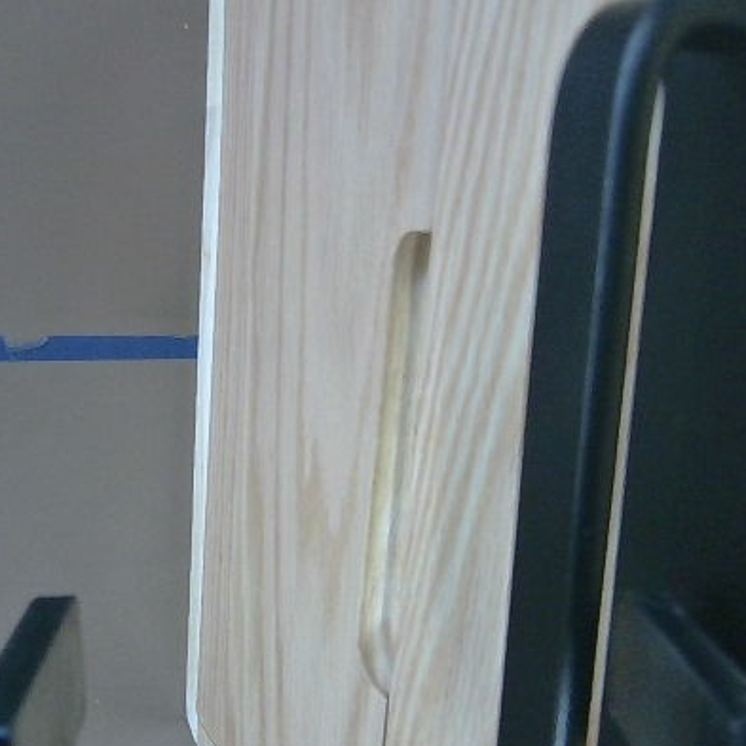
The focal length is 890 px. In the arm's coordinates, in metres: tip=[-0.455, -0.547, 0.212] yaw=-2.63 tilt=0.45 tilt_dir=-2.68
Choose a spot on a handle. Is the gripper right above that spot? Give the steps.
Handle: pixel (570, 428)
Where the gripper would land: (82, 396)
Gap right in the image ≈ 0.021 m
Gap up in the image ≈ 0.040 m, after correcting for the viewing angle (in raw pixels, the point is below the landing spot)
Image right, in the arm's axes = (cos(yaw), sin(yaw)) = (cos(-2.63), sin(-2.63)) = (-0.872, -0.490)
Image up, in the arm's axes = (-sin(yaw), cos(yaw)) = (0.490, -0.872)
Move = gap right · image right + gap up · image up = 0.021 · (-0.872, -0.490) + 0.040 · (0.490, -0.872) = (0.001, -0.045) m
Goal = tip + move = (-0.455, -0.547) + (0.001, -0.045) = (-0.454, -0.592) m
Distance to move = √(0.001² + (-0.045)²) = 0.045 m
Lined up (within 0.02 m)? 0.045 ≥ 0.02, so no
